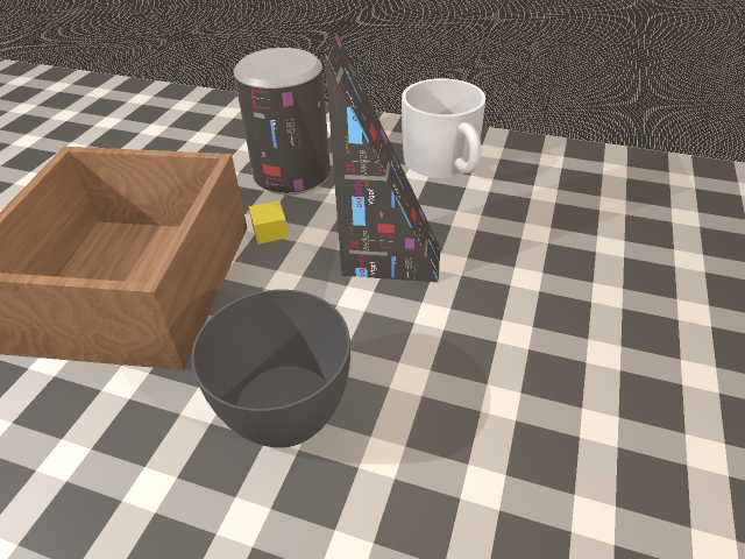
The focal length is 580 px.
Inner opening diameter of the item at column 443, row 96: 7 cm
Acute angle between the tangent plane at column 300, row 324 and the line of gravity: 11°
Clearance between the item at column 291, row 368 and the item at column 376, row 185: 8 cm
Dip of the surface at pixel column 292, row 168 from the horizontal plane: 90°
